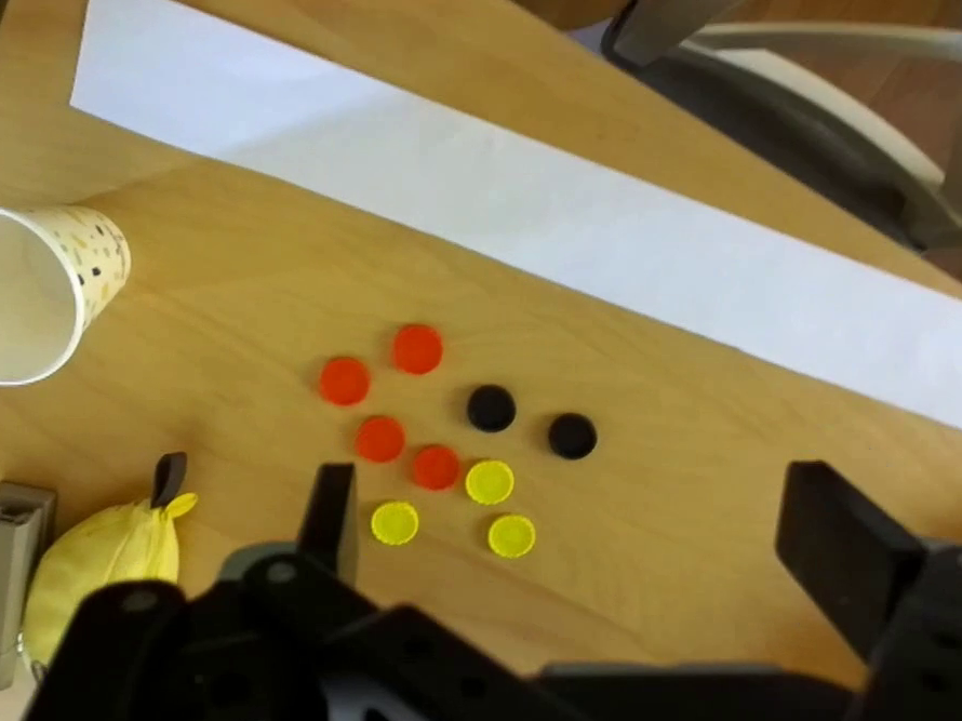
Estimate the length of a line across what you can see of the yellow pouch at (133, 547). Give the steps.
Physical span ≈ 15.3 cm
Edge pixels: (21, 635), (196, 499)
Apparent span = √((196 - 21)² + (635 - 499)²) = 222 px
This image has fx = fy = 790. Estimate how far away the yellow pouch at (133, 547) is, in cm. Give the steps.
Distance from the camera = focal length · physical span / apparent span = 790 · 15.3 / 222 = 54.4 cm
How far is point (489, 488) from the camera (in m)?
0.534
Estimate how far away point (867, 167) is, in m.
0.713
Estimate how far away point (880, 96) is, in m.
1.242
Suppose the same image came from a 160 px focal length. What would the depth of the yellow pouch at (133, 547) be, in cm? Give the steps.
Distance from the camera = focal length · physical span / apparent span = 160 · 15.3 / 222 = 11.0 cm
